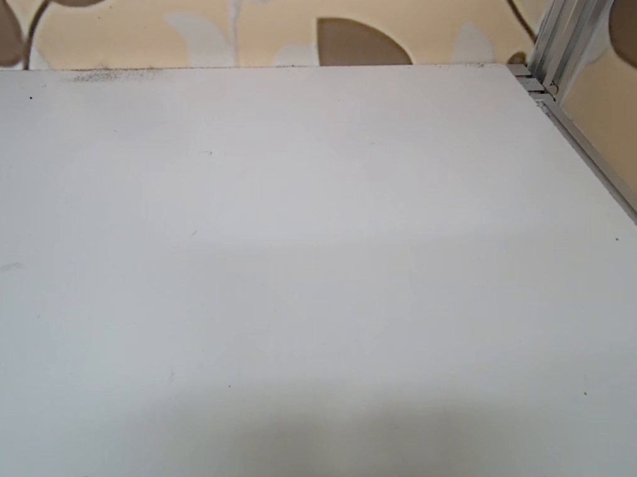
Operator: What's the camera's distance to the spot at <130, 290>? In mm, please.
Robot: 220 mm
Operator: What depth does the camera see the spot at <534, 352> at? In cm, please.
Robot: 21 cm
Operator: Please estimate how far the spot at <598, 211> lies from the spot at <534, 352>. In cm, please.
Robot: 13 cm
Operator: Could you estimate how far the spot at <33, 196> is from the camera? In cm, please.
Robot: 27 cm
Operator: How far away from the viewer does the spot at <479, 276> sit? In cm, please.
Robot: 24 cm
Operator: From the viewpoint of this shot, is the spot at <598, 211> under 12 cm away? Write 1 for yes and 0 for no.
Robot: 0
